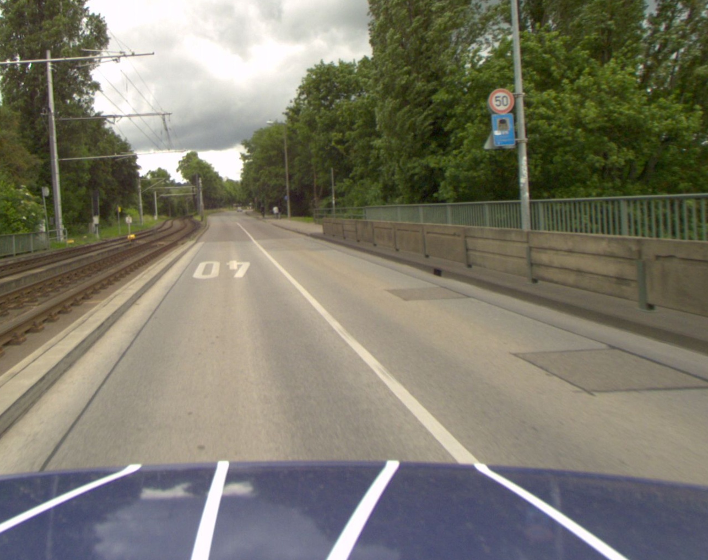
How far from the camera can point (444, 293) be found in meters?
10.1

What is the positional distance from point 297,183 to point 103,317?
5409 cm

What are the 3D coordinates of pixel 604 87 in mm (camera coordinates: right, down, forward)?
(9941, -8096, 23296)

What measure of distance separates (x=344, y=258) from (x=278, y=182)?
154 feet

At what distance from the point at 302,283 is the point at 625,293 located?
6260 mm

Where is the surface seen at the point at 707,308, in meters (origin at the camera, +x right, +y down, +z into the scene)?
(3.26, 0.21, 6.01)

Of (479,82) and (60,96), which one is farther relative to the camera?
(60,96)

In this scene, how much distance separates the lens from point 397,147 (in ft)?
94.1

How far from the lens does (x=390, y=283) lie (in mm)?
11413

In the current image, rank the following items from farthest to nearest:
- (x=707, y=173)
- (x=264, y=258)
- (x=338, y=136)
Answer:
(x=338, y=136) > (x=707, y=173) > (x=264, y=258)

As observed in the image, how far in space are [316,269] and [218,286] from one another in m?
3.54

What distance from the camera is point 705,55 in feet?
86.9

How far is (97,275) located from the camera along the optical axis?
42.4ft

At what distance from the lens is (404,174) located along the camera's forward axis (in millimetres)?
29654

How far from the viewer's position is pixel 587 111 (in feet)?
71.4

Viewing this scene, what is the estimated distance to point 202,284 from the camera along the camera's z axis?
1106 centimetres

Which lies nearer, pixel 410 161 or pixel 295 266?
pixel 295 266

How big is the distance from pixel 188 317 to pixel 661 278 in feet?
19.5

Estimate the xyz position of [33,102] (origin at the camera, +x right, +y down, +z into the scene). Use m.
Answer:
(-22.94, -12.53, 30.55)

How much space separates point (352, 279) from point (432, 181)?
17.7 meters

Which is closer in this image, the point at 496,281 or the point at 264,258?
the point at 496,281

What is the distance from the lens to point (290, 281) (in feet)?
38.3

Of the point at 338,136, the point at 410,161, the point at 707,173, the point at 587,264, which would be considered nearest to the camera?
the point at 587,264
